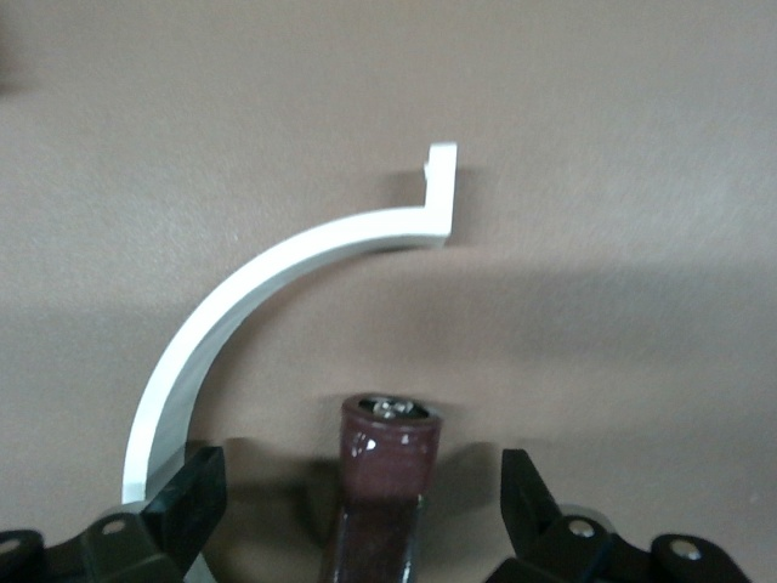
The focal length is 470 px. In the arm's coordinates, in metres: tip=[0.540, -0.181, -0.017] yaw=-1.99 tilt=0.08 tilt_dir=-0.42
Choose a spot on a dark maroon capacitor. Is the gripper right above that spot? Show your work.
Dark maroon capacitor: pixel (386, 453)
Going straight down, the gripper lands at: (362, 474)
Error right in the picture ≈ 0.010 m
Error up in the picture ≈ 0.020 m
Picture right, in the arm's axes = (cos(yaw), sin(yaw)) = (cos(-1.99), sin(-1.99)) = (-0.407, -0.913)
Picture up, in the arm's axes = (-sin(yaw), cos(yaw)) = (0.913, -0.407)
Move = error right · picture right + error up · picture up = 0.010 · (-0.407, -0.913) + 0.020 · (0.913, -0.407) = (0.014, -0.017) m
Goal = tip + move = (0.540, -0.181) + (0.014, -0.017) = (0.554, -0.198) m
Distance to move = √(0.014² + (-0.017)²) = 0.022 m
Lined up (within 0.02 m)? 0.022 ≥ 0.02, so no
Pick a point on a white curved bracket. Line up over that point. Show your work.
White curved bracket: pixel (261, 286)
Going straight down, the gripper lands at: (362, 474)
Error right in the picture ≈ -0.024 m
Error up in the picture ≈ 0.065 m
Picture right, in the arm's axes = (cos(yaw), sin(yaw)) = (cos(-1.99), sin(-1.99)) = (-0.407, -0.913)
Picture up, in the arm's axes = (-sin(yaw), cos(yaw)) = (0.913, -0.407)
Move = error right · picture right + error up · picture up = -0.024 · (-0.407, -0.913) + 0.065 · (0.913, -0.407) = (0.069, -0.005) m
Goal = tip + move = (0.540, -0.181) + (0.069, -0.005) = (0.609, -0.186) m
Distance to move = √(0.069² + (-0.005)²) = 0.069 m
Lined up before moving (within 0.02 m)? 0.069 ≥ 0.02, so no
